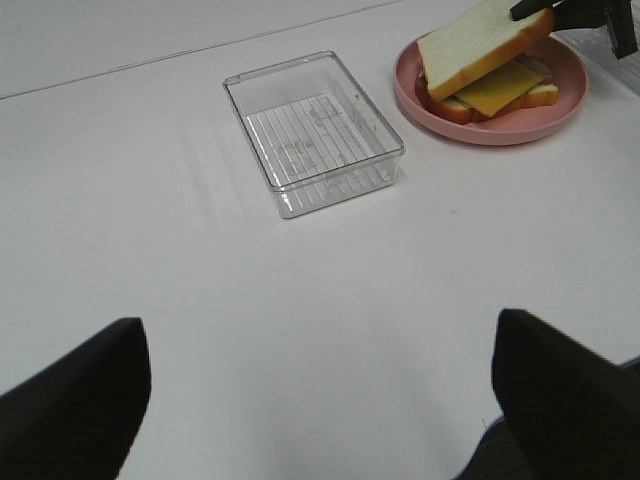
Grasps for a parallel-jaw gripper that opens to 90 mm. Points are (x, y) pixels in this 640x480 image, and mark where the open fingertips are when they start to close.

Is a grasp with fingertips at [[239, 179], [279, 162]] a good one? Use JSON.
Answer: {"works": true}

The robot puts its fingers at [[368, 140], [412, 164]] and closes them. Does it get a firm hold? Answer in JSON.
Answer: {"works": false, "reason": "slips"}

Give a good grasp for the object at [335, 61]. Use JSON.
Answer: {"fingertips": [[231, 162], [273, 151]]}

